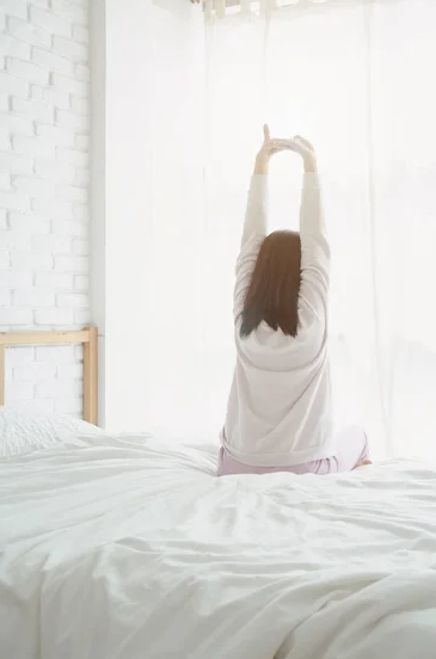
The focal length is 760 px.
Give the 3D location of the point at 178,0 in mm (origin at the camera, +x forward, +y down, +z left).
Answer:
(3365, -1459, 175)

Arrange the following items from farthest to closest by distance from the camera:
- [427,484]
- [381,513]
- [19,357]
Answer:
[19,357] > [427,484] > [381,513]

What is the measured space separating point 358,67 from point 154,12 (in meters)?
0.93

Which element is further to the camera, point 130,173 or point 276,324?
point 130,173

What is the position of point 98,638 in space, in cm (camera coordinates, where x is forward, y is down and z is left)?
(98, 40, 15)

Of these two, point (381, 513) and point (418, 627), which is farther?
point (381, 513)

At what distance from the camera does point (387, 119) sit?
294 centimetres

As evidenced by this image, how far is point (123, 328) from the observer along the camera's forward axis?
2.87 metres

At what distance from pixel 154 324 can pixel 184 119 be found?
3.11 ft

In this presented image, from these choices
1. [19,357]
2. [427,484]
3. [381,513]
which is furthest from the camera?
[19,357]

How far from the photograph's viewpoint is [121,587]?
102 cm

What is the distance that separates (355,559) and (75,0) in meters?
2.44

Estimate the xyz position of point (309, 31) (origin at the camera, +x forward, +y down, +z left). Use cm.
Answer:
(311, -122, -38)

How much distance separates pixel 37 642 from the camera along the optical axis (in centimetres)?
104

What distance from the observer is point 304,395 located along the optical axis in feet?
6.03

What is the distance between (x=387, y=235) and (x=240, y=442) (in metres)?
1.38

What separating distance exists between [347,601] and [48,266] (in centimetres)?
204

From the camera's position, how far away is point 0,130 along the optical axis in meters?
2.51

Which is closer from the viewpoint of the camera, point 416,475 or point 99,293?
point 416,475

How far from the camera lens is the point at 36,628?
41.3 inches

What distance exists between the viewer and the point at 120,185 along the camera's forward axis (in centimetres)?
287

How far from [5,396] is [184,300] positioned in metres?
1.12

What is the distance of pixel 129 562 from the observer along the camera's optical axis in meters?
1.08
